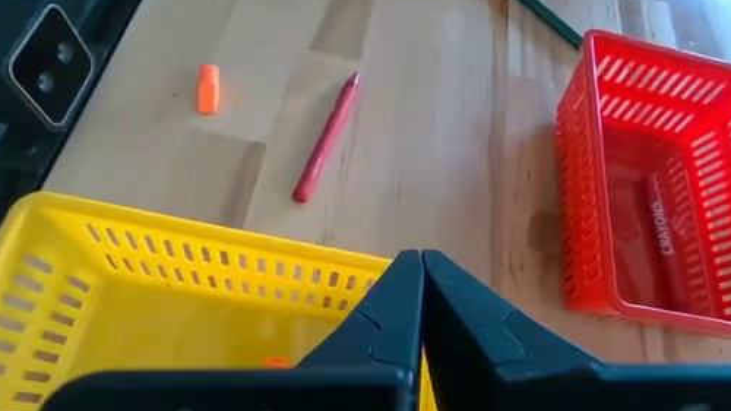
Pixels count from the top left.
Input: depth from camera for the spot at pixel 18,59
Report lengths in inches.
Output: Approx. 7.6in
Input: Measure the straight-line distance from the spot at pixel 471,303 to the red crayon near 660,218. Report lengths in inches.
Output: Approx. 9.5in
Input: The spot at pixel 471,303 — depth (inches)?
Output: Approx. 3.0in
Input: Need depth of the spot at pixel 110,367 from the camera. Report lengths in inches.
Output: Approx. 7.7in
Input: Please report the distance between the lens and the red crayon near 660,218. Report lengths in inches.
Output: Approx. 10.4in
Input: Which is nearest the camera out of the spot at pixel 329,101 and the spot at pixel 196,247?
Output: The spot at pixel 196,247
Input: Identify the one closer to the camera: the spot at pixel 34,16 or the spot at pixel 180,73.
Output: The spot at pixel 34,16
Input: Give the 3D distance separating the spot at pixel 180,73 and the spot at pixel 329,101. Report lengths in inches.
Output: Approx. 3.3in
